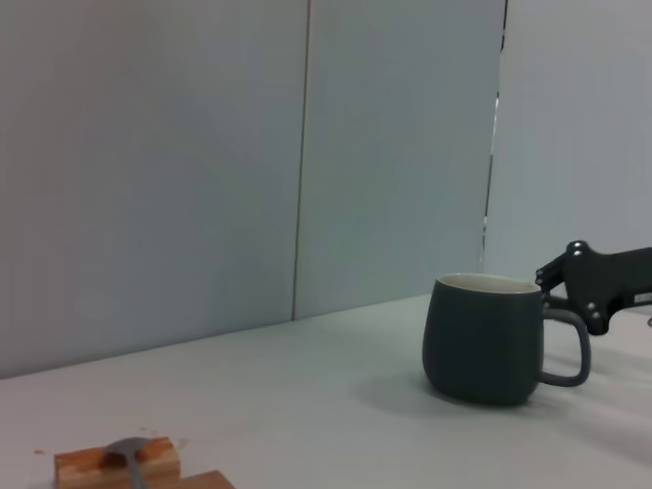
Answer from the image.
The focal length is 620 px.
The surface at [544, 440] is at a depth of 41cm.
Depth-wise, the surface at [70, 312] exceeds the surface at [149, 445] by 17cm.
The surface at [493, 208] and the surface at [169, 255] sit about 56cm from each other.
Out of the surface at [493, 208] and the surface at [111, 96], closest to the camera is the surface at [111, 96].
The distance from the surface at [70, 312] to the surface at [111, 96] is 17cm.
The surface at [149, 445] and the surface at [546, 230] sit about 71cm from each other.
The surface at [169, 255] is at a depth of 55cm.
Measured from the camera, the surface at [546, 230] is 89cm away.
